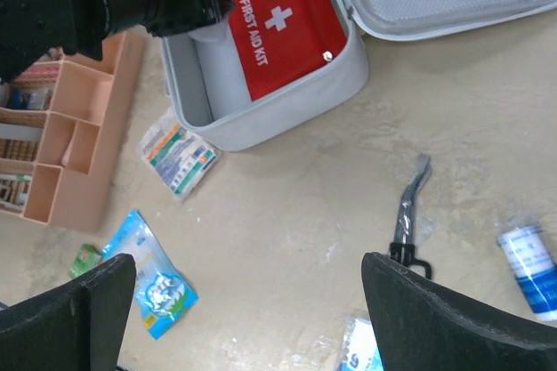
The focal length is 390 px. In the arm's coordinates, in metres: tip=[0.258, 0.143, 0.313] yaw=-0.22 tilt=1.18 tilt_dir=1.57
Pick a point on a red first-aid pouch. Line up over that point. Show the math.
Red first-aid pouch: at (287, 31)
Where the gripper would land: (381, 290)
Offset right in the image ≈ -0.083 m
Offset up in the image ≈ 0.320 m
Image right, in the arm's axes = (cos(yaw), sin(yaw)) = (cos(-0.22), sin(-0.22)) = (0.976, -0.218)
Image up, in the arm's axes = (-sin(yaw), cos(yaw)) = (0.218, 0.976)
Move = offset right × image right + offset up × image up = -0.083 × (0.976, -0.218) + 0.320 × (0.218, 0.976) = (-0.011, 0.330) m
New position = tip + move = (0.258, 0.143) + (-0.011, 0.330) = (0.247, 0.473) m
Length of the move = √((-0.011)² + 0.330²) = 0.330 m
Lined up before the move (within 0.02 m)? 0.330 ≥ 0.02, so no
